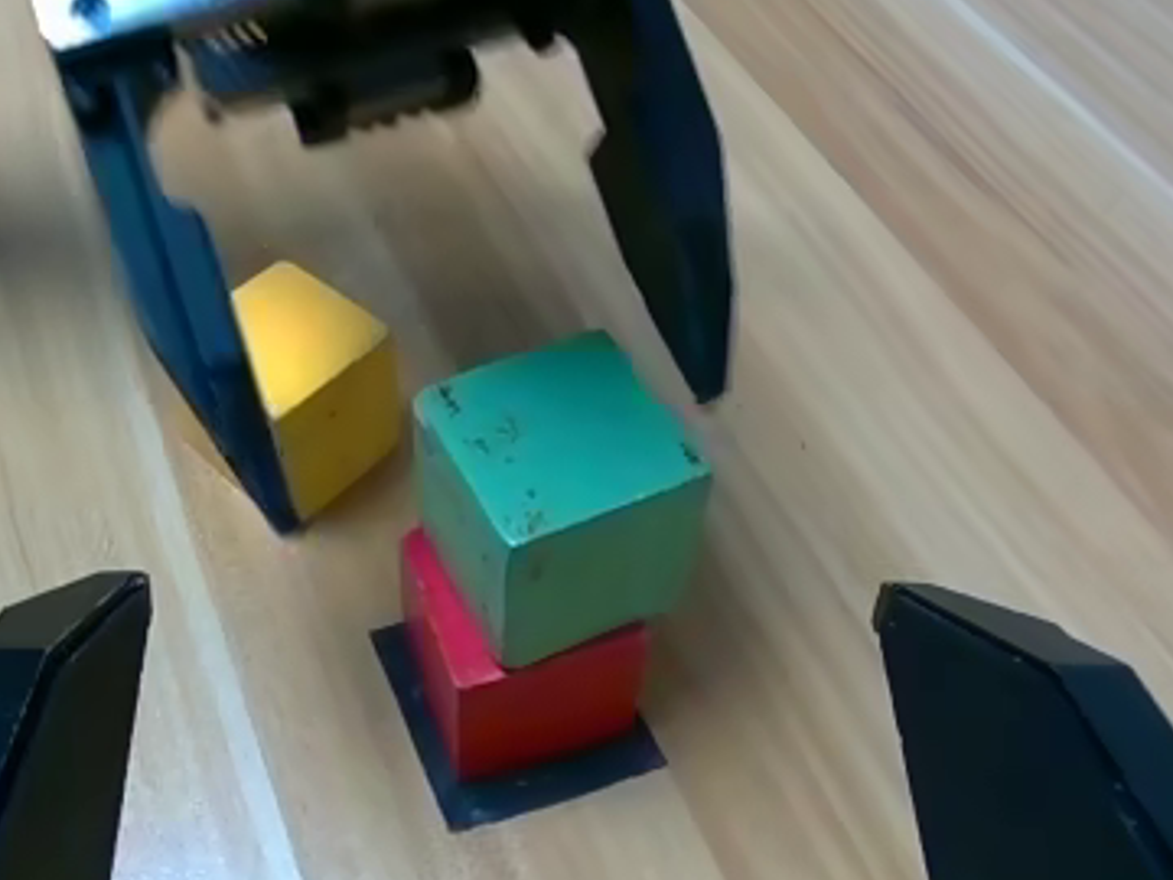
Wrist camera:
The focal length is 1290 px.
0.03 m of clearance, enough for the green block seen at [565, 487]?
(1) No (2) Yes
1
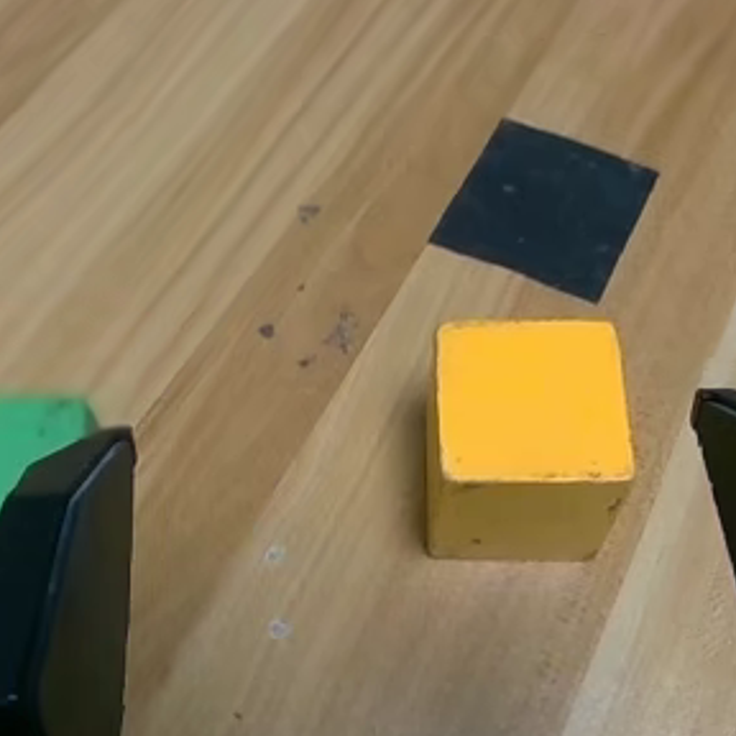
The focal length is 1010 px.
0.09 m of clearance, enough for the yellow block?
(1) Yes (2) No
1
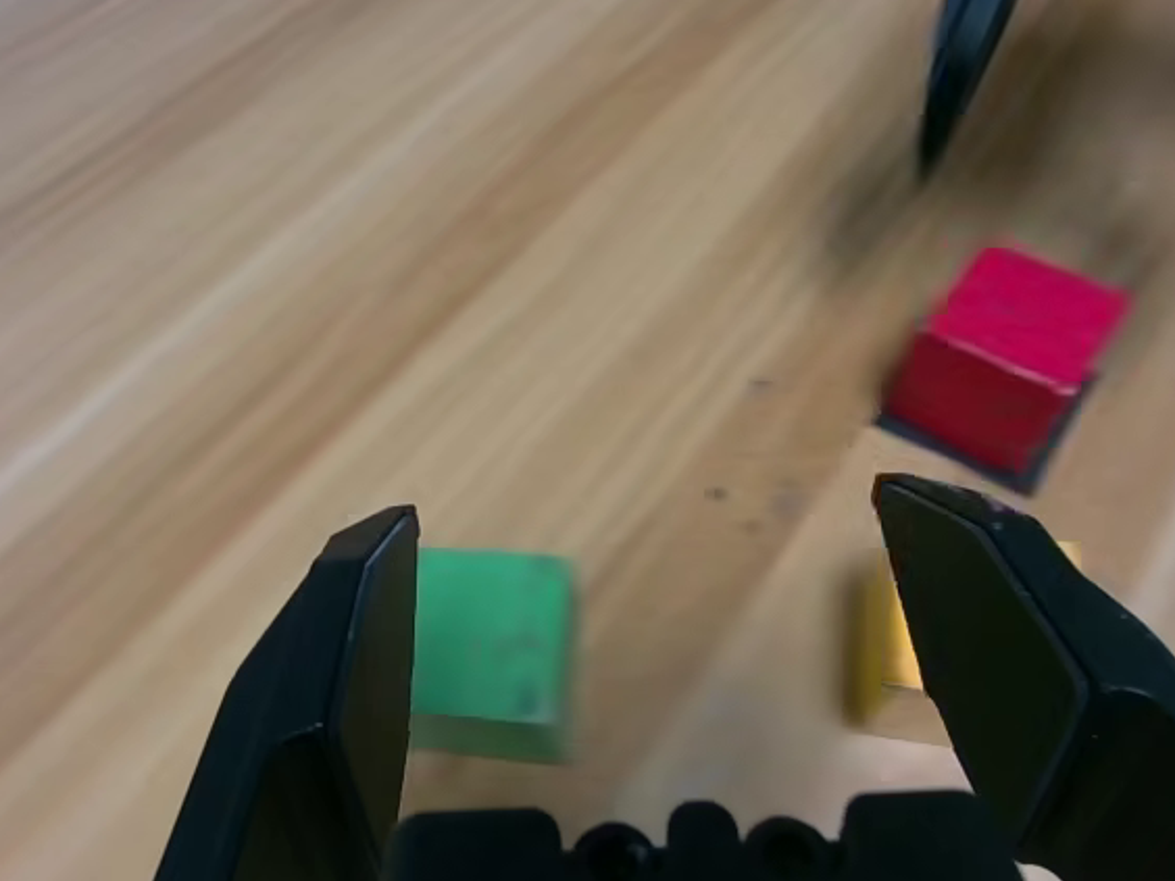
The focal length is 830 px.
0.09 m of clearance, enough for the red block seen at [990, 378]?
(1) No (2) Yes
2
